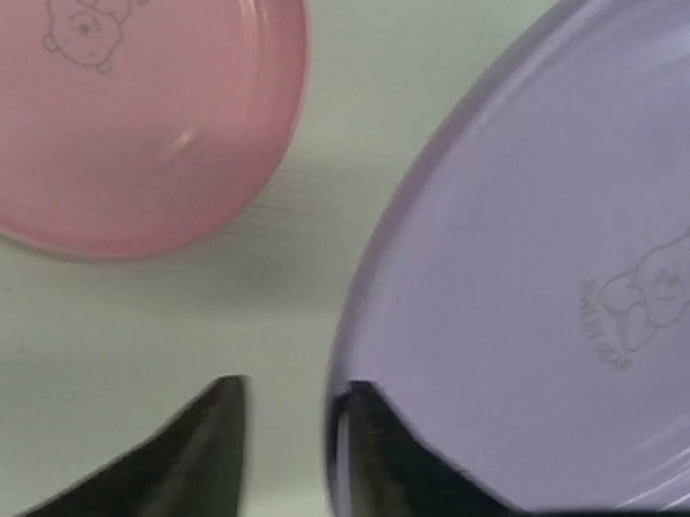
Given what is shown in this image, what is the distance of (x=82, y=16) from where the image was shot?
12.64 inches

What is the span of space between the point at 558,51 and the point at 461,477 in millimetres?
75

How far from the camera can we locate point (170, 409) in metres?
0.354

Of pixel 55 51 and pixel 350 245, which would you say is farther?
pixel 350 245

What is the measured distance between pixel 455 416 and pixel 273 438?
232 millimetres

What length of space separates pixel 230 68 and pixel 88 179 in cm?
9.0

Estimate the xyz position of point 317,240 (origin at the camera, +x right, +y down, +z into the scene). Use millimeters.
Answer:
(-15, -9, 408)

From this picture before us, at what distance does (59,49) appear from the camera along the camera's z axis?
0.315 metres

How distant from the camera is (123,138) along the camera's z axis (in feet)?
1.096

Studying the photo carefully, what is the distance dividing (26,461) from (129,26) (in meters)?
0.192

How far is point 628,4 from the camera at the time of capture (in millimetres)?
141

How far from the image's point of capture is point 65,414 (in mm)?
321

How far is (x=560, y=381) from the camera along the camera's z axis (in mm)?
194

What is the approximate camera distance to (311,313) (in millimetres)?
407

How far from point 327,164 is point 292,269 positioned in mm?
60

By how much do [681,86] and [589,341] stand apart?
65mm

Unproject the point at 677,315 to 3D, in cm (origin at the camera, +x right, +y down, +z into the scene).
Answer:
(8.8, 1.5, 20.3)

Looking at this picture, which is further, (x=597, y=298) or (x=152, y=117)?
(x=152, y=117)

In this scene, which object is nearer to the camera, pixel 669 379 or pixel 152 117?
pixel 669 379

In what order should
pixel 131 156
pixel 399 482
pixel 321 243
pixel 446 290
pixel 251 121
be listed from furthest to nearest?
pixel 321 243 > pixel 251 121 > pixel 131 156 > pixel 446 290 > pixel 399 482

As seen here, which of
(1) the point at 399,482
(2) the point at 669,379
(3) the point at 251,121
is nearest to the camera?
(1) the point at 399,482

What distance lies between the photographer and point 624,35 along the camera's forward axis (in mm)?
148

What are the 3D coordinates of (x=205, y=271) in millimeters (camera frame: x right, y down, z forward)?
(-67, 6, 364)
